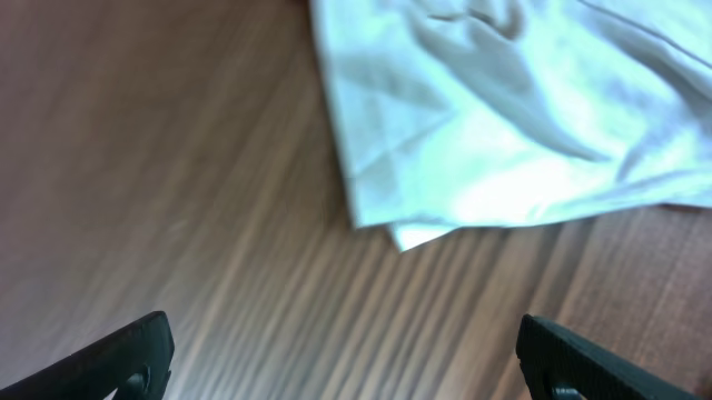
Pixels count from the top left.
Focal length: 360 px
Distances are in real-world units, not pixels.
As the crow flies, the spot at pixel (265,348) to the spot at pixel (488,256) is 0.105 m.
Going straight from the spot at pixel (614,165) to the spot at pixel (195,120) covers 0.181 m.
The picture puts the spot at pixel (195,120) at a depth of 0.151 m.
